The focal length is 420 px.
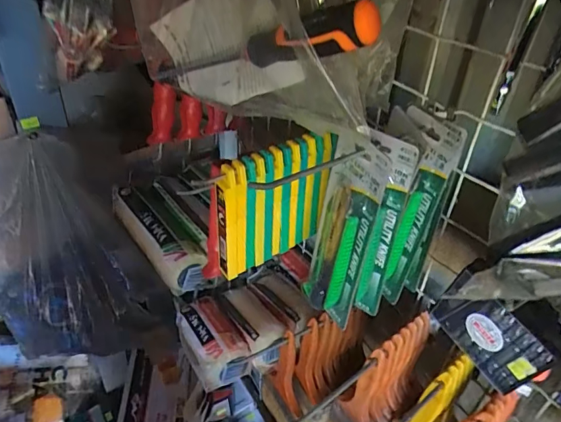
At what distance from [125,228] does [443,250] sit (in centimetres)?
45.5

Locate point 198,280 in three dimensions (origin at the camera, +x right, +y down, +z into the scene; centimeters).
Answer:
(-10.9, 9.2, 56.1)

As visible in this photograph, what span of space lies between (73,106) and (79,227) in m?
0.189

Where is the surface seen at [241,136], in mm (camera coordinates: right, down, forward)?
(-64, -122, 682)

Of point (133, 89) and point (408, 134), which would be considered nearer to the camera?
point (408, 134)

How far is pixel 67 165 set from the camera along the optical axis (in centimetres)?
62.0

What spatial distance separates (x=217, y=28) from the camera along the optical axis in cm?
36.0

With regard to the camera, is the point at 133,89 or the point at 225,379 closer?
the point at 225,379

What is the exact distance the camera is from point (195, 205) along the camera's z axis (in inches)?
26.20

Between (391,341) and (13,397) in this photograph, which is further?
(13,397)

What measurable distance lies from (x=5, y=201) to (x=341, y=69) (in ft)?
1.853

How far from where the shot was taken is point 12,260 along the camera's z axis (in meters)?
0.654

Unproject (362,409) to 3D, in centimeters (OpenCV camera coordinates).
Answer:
(8.8, 21.3, 45.4)

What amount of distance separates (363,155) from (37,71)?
53.3 cm

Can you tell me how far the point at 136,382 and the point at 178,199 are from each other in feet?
1.540

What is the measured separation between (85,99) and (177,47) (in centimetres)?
53.0

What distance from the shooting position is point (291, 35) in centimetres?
29.6

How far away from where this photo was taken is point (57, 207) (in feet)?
2.137

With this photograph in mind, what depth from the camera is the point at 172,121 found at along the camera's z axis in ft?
1.780

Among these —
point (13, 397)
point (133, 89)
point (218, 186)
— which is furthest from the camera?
point (13, 397)

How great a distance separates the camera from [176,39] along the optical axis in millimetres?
385

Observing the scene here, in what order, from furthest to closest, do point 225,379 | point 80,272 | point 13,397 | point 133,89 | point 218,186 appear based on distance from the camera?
point 13,397
point 133,89
point 80,272
point 225,379
point 218,186

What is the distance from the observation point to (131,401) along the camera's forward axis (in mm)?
854
